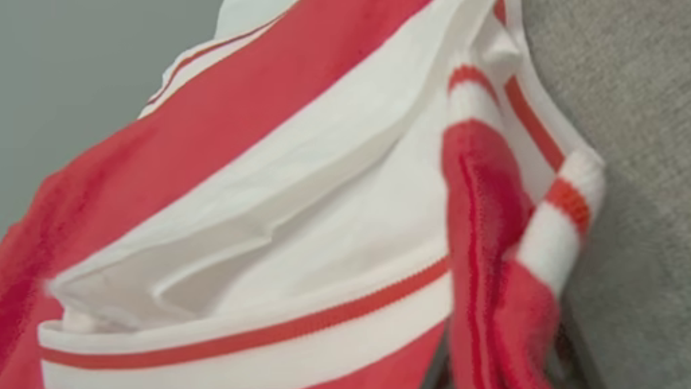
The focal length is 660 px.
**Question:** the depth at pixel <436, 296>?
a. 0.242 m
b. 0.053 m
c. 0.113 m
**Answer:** c

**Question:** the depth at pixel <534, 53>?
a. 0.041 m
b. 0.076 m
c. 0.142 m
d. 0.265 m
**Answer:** c

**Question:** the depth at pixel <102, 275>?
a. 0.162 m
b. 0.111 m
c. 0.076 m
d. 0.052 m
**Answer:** a

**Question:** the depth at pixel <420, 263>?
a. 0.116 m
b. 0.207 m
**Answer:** a

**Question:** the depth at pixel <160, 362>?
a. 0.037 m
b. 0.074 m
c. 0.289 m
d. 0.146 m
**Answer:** d

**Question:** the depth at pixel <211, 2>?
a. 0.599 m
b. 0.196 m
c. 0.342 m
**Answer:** a

